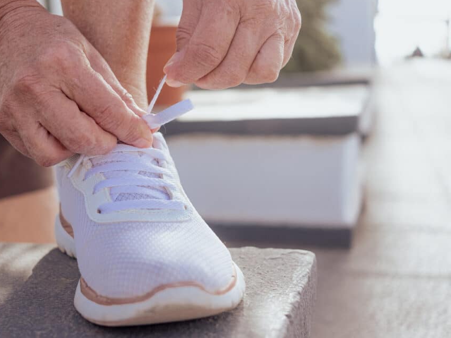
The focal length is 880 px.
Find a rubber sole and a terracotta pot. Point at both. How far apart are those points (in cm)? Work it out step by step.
Rubber sole: pixel (156, 301), depth ≈ 54.1 cm
Terracotta pot: pixel (158, 61), depth ≈ 141.3 cm
Gap in the image plane ≈ 24.3 cm
Depth gap = 141.3 - 54.1 = 87.2 cm
Straight-line distance = sqrt(gap in the image plane^2 + depth gap^2) = sqrt(24.3^2 + 87.2^2) = 90.5 cm
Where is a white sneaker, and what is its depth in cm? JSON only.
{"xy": [140, 241], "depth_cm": 57.3}
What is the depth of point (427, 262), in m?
1.045
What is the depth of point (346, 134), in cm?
114.4
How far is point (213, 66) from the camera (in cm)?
61.5
